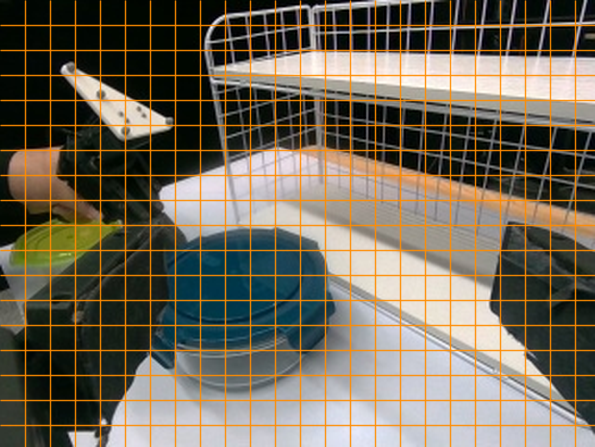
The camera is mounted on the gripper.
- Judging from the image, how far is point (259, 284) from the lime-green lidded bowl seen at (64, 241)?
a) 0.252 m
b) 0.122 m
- a) 0.252 m
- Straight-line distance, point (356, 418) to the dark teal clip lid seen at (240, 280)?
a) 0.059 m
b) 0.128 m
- b) 0.128 m
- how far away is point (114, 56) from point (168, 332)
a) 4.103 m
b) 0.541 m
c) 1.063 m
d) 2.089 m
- c) 1.063 m
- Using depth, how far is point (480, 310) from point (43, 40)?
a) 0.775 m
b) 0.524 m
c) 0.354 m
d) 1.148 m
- d) 1.148 m
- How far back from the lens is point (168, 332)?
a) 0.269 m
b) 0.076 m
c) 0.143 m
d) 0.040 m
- a) 0.269 m
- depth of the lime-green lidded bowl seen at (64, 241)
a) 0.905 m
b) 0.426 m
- b) 0.426 m
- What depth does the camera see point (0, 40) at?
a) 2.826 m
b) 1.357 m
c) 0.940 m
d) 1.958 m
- c) 0.940 m
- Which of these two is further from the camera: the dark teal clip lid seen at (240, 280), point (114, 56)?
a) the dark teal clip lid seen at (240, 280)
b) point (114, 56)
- b) point (114, 56)
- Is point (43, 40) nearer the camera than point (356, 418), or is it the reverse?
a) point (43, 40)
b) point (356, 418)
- b) point (356, 418)
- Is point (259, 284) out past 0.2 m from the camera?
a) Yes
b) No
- a) Yes
